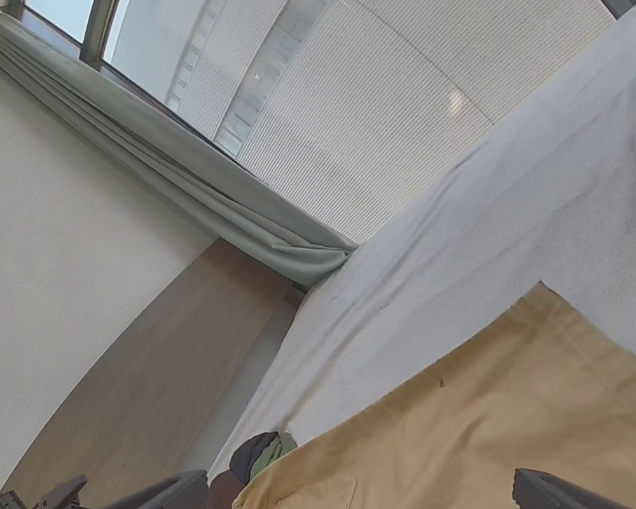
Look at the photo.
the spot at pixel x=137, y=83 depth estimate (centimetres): 139
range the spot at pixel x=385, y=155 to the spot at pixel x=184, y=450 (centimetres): 118
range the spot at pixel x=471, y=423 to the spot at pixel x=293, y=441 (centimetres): 39
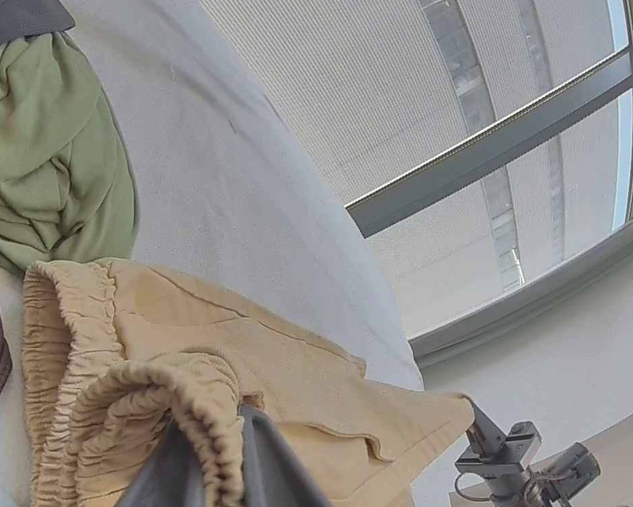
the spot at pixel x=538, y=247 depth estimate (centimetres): 183
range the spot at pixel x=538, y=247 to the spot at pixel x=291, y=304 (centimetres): 190
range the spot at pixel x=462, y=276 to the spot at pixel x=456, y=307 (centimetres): 25
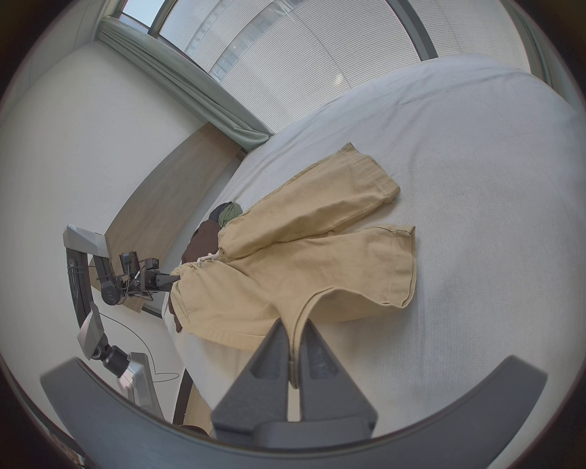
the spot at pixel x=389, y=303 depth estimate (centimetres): 13
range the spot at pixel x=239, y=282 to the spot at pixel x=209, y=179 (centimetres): 110
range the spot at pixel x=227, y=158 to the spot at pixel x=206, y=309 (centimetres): 132
